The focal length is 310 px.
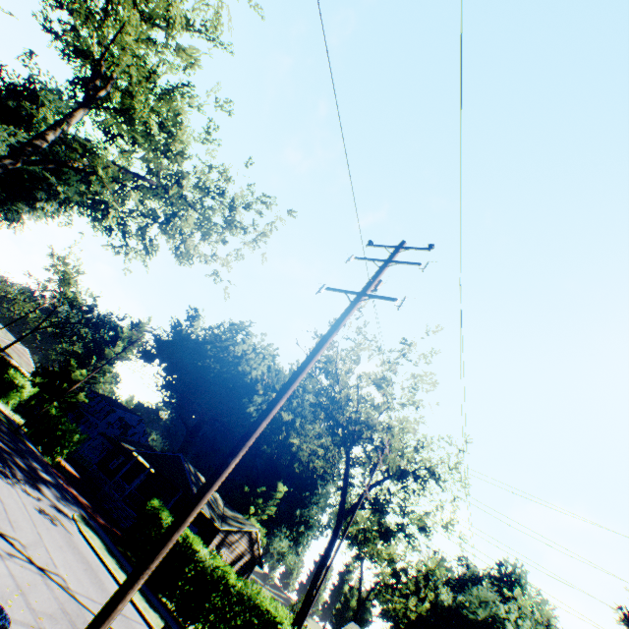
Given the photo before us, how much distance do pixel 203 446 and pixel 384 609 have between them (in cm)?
3558

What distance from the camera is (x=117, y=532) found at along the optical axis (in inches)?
896

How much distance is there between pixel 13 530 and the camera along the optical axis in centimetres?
1039

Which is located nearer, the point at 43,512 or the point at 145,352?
the point at 43,512

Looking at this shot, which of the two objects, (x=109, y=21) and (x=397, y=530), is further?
(x=397, y=530)

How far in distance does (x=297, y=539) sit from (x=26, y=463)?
5408cm

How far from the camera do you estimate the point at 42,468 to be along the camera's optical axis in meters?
21.3

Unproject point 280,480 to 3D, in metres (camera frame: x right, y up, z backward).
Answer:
(-5.88, -28.71, -54.53)

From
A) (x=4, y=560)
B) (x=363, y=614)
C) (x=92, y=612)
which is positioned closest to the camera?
(x=4, y=560)

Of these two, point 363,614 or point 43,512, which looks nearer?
point 43,512

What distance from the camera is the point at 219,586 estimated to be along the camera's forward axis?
16.0 meters

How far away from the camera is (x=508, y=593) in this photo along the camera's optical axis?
53.4 metres

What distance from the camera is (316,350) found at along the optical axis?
266 inches

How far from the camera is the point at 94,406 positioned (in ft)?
193

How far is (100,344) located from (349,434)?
36267 mm

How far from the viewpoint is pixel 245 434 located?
5449 mm

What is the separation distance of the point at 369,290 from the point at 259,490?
52.4 m

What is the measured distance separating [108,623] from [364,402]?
30.8 meters

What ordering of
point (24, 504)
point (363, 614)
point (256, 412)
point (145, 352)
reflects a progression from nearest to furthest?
point (24, 504), point (256, 412), point (145, 352), point (363, 614)

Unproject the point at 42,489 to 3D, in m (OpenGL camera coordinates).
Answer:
(-14.78, -9.54, -17.11)

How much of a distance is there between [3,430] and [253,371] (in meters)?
39.0

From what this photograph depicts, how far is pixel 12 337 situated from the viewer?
72.2 meters

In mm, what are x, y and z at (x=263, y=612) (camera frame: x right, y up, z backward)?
(-2366, -13945, -14703)
